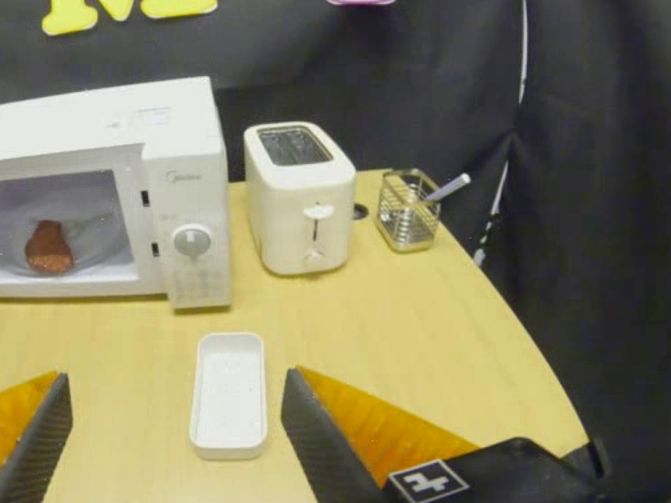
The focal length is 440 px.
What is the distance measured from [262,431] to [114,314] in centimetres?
28.5

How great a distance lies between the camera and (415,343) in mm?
534

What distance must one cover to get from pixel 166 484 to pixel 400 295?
0.404 m

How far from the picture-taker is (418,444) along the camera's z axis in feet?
0.347

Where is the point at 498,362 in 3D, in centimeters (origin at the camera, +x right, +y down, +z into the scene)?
(22.4, 15.8, 50.9)

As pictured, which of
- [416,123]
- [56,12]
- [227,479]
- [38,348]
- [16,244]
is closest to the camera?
[227,479]

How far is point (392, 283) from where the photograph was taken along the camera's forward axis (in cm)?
62.5

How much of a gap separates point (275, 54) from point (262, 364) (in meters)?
0.689

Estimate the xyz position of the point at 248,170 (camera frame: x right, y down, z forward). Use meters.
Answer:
(-0.129, -0.140, 0.628)

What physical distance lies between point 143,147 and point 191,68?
19.32 inches

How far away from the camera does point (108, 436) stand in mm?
368

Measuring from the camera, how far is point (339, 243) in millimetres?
609

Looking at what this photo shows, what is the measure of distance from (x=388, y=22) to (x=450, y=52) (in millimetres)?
172

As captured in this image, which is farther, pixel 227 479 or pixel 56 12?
pixel 56 12

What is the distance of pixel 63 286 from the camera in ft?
1.624

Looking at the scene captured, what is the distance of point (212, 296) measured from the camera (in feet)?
1.724

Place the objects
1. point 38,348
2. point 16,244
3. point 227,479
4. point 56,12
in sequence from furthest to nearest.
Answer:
1. point 56,12
2. point 16,244
3. point 38,348
4. point 227,479

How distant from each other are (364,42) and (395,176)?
14.39 inches

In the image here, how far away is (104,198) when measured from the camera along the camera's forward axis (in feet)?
2.002

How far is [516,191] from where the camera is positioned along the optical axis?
1.066 metres

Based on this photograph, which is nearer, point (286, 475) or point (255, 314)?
point (286, 475)

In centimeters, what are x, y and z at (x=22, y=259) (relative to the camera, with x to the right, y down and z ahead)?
(-44.9, 2.3, 49.9)
